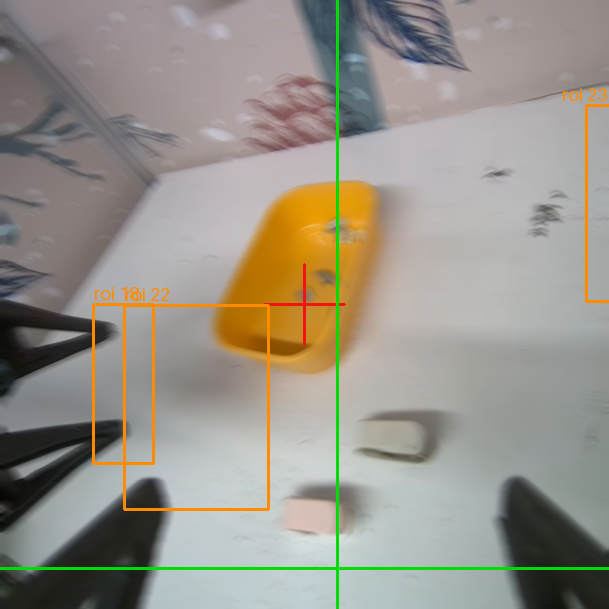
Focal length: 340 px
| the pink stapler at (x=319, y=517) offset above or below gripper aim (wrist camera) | 7.5 inches down |
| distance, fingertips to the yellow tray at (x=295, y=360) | 9.5 inches |
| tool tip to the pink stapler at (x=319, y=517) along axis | 4.5 inches |
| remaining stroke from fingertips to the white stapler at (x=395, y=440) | 5.7 inches |
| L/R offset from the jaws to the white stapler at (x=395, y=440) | 2.2 inches right |
